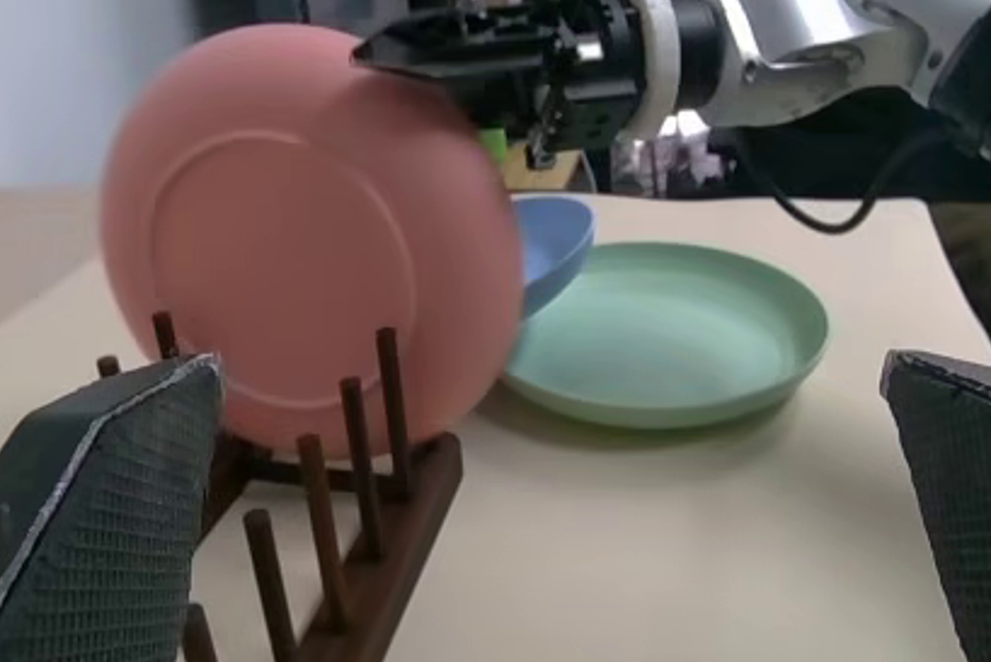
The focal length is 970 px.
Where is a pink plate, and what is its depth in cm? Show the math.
Pixel: (301, 202)
Endpoints: (151, 87), (479, 397)
Span in pixels = √((479 - 151)² + (397 - 87)²) = 451 px
Physical span ≈ 17.4 cm
Depth = focal length · physical span / span in pixels = 970 · 17.4 / 451 = 37.4 cm
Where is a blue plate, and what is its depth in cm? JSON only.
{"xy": [553, 224], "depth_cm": 55.6}
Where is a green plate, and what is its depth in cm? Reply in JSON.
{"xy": [672, 335], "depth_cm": 53.0}
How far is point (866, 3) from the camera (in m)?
0.374
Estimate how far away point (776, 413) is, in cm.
45.1
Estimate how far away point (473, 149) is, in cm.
36.0
